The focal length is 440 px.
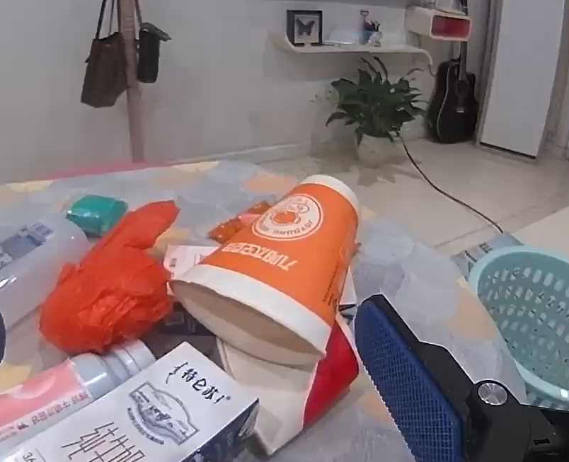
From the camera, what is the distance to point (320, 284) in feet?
0.760

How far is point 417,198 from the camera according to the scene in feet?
6.590

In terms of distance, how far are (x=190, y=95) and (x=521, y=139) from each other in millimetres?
2104

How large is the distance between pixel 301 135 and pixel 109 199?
190.8 cm

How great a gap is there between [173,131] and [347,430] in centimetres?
180.8

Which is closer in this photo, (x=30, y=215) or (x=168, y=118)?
(x=30, y=215)

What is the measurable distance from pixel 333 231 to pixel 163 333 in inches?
5.11

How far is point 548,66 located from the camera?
2.206 metres

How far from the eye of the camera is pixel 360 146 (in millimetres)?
2173

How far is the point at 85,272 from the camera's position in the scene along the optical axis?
24.4cm

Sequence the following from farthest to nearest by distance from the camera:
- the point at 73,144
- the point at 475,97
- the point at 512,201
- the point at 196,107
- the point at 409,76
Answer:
the point at 475,97
the point at 409,76
the point at 512,201
the point at 196,107
the point at 73,144

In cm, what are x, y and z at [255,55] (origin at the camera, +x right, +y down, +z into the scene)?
(-11.2, -79.1, 186.5)

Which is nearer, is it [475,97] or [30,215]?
[30,215]

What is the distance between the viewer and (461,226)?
1.844 meters

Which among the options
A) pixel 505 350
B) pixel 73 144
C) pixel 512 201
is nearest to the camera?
pixel 505 350

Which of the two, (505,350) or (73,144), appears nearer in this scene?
(505,350)

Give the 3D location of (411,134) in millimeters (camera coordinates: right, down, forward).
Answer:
(805, -566, 2582)

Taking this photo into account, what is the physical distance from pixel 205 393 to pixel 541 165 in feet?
9.679

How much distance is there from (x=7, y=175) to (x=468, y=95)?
8.739ft

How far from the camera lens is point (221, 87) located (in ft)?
6.145

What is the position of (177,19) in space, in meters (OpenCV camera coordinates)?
(-0.414, -0.876, 1.615)

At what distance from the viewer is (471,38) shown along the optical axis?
8.009 ft

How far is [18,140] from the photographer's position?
1557 mm
